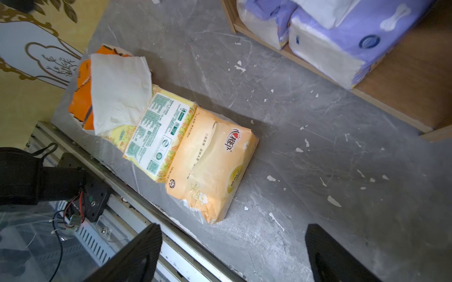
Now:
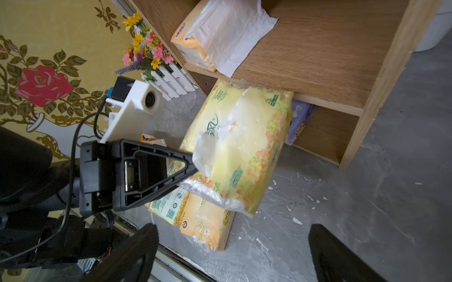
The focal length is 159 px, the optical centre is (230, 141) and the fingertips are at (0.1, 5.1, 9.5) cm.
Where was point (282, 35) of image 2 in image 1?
out of view
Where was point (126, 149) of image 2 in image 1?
out of view
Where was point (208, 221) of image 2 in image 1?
[205, 186]
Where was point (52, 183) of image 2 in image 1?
out of view
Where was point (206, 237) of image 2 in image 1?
[202, 205]
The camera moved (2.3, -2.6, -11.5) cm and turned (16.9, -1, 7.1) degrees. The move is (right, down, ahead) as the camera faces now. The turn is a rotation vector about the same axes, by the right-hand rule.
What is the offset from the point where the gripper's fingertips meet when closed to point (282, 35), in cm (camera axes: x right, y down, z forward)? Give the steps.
In image 1: out of view, so can't triangulate
Depth ≈ 23.8 cm
Right of the camera ≈ 7.8 cm
Down from the camera ≈ -14.9 cm
From the fingertips = (right, down, depth) - fingertips = (7.8, -14.9, 23.8) - (0.1, 5.1, 9.5) = (7.7, -20.0, 14.3) cm
Is that point where the fingertips would close? no
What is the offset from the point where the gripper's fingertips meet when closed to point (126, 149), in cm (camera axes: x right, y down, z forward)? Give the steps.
In image 1: out of view, so can't triangulate
Depth ≈ 16.1 cm
Right of the camera = (x - centre x) × depth / focal length = (126 - 230) × 16.1 / 159 = -10.5 cm
Down from the camera = (y - centre y) × depth / focal length = (149 - 141) × 16.1 / 159 = 0.8 cm
From the fingertips = (right, down, depth) - fingertips = (-10.5, 0.8, 16.1) - (0.1, 5.1, 9.5) = (-10.6, -4.3, 6.6) cm
Is that point where the fingertips would close? no
